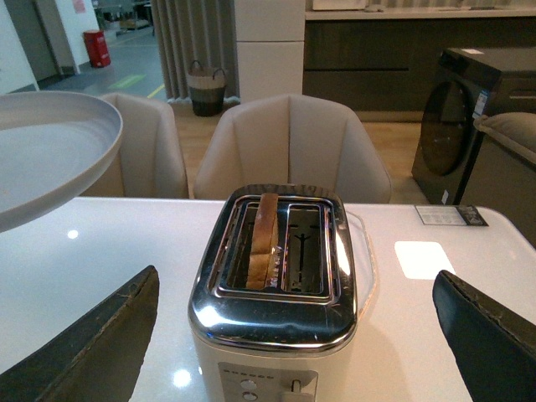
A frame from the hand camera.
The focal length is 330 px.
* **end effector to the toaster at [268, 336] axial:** 0.106 m
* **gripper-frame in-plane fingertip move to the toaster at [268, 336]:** 0.008 m left / 0.159 m down
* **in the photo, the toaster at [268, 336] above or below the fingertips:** below
